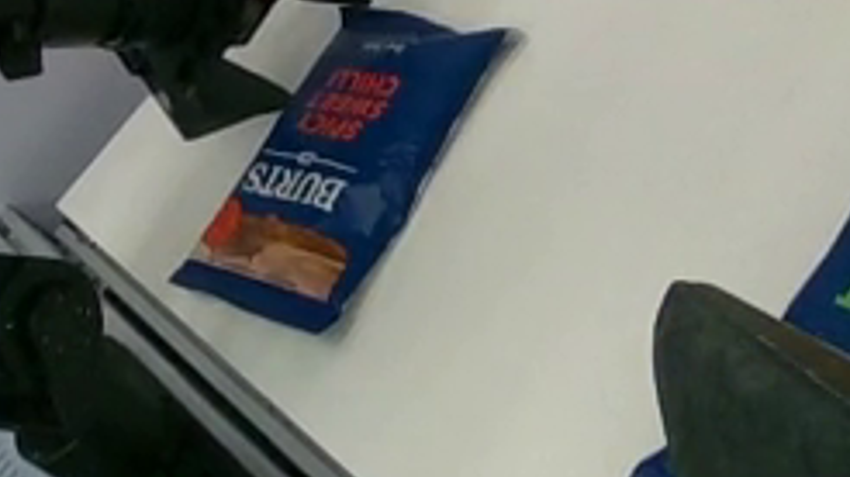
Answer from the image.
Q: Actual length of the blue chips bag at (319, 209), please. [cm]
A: Around 18.9 cm
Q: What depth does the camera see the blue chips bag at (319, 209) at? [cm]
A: Around 71.3 cm
